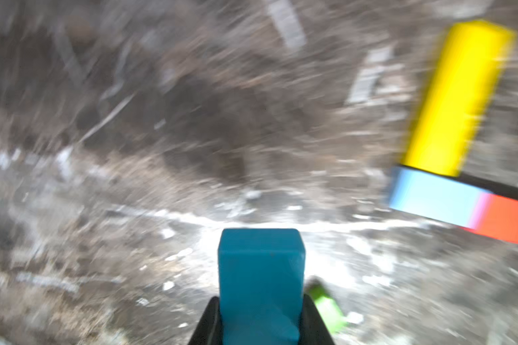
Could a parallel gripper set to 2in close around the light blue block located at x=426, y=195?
Yep.
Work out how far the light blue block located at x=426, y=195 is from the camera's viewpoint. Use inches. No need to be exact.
6in.
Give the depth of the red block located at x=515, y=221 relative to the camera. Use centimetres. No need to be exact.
16cm.
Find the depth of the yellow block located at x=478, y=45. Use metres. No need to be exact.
0.14m.
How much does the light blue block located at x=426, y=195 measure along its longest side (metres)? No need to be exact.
0.06m.
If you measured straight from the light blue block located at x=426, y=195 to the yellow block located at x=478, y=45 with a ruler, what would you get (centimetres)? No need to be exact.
9cm.
